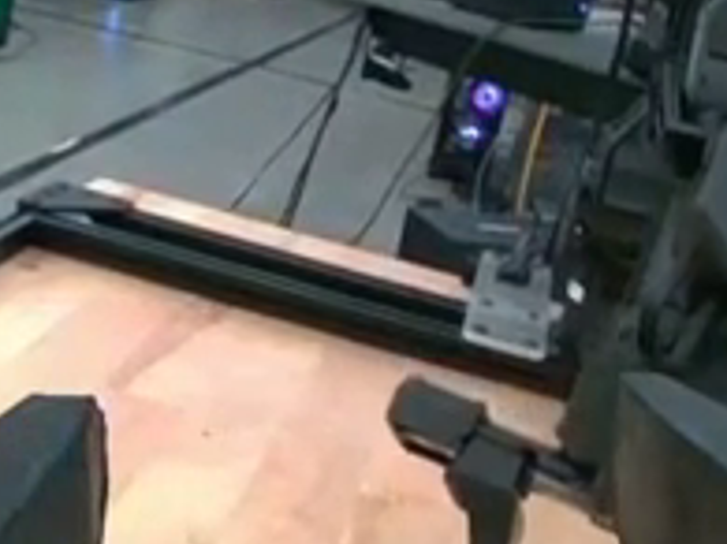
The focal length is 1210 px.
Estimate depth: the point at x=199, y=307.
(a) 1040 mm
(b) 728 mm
(b)
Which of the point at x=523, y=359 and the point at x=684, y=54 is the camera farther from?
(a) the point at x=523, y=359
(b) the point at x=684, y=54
(a)
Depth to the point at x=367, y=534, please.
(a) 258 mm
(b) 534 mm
(b)
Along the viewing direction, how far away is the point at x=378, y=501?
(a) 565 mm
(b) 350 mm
(a)
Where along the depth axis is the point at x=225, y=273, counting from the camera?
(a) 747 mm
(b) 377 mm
(a)
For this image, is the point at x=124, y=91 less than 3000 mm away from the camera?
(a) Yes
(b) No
(b)
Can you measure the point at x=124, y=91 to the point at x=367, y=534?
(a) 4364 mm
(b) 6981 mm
(a)
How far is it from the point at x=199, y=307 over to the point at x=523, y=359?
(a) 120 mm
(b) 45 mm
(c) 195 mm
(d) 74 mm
(c)
